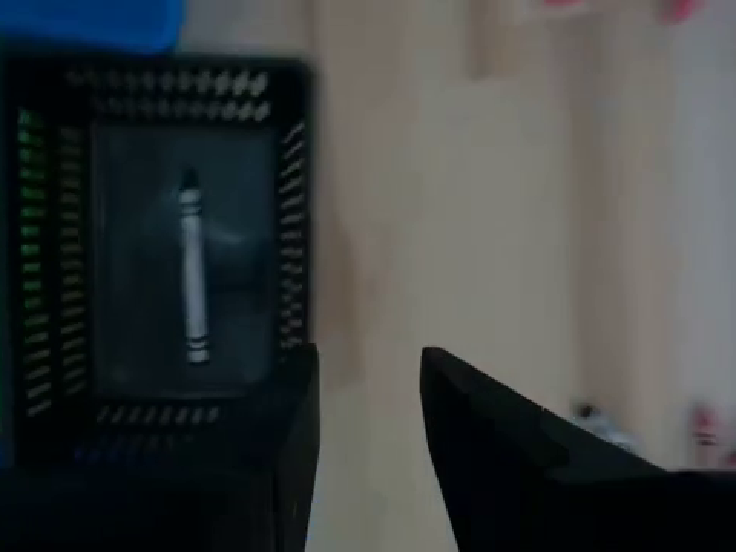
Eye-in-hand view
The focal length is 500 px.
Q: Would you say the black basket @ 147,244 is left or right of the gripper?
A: left
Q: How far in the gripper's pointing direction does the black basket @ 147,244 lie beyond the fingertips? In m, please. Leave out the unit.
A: 0.120
